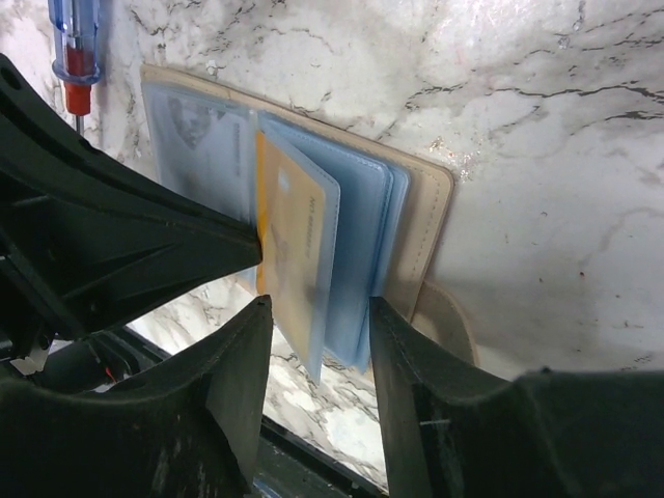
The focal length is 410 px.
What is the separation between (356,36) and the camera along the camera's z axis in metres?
0.13

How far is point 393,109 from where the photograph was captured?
0.13 meters

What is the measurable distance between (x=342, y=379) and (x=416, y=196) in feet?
0.35

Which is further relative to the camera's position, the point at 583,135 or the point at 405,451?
the point at 583,135

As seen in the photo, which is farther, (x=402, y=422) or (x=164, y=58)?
(x=164, y=58)

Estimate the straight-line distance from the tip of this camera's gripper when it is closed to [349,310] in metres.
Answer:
0.02

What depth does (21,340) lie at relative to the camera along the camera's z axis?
5.89 inches

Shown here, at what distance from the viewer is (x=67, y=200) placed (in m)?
0.14

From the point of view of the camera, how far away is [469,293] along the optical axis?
0.14 m

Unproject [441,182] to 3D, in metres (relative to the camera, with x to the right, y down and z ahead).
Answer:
(0.033, -0.022, 0.125)

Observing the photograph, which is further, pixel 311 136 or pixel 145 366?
pixel 145 366

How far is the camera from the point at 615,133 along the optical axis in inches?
3.68

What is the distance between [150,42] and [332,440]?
0.755ft

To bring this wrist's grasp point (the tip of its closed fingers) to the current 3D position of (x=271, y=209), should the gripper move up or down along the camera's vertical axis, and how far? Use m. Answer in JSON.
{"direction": "up", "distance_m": 0.037}

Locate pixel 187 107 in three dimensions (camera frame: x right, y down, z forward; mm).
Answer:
(-69, -67, 188)

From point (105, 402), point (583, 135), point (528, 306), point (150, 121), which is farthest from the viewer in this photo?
point (150, 121)

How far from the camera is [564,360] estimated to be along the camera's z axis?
12.3 cm

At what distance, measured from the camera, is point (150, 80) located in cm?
20.8

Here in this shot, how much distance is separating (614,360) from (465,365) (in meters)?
0.06

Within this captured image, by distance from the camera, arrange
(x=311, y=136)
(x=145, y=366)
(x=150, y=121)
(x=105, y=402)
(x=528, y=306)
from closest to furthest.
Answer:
(x=105, y=402), (x=528, y=306), (x=311, y=136), (x=150, y=121), (x=145, y=366)

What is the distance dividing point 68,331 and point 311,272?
0.10m

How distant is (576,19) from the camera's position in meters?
0.09

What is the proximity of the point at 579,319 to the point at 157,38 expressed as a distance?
0.690 feet

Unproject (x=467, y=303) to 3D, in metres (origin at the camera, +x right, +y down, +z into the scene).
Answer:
(0.045, 0.017, 0.137)

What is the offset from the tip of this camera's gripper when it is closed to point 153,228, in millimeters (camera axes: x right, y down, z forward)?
(-66, -29, 10)

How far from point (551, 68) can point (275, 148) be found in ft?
0.31

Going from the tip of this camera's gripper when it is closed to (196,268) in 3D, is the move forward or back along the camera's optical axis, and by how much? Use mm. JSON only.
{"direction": "forward", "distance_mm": 29}
